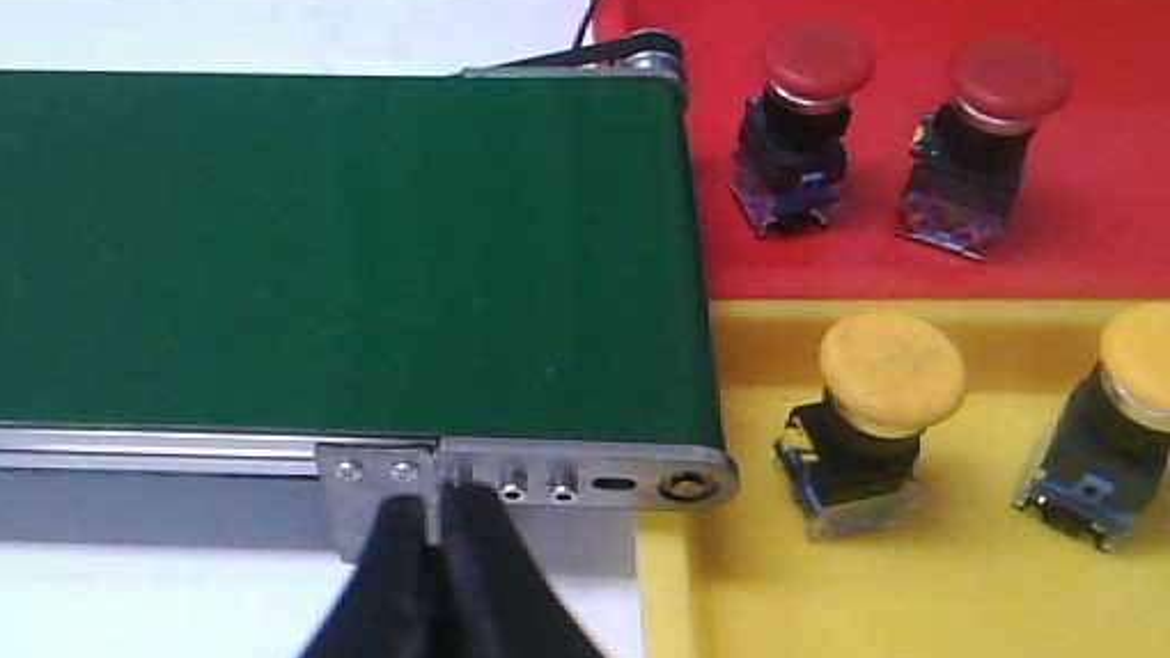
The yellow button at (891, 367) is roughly 37 millimetres across.
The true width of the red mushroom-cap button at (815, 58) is 35 millimetres.
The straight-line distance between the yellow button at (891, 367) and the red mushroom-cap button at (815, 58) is 125 millimetres.
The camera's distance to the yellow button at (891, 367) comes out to 305 millimetres.
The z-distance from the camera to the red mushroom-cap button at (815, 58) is 383 millimetres.
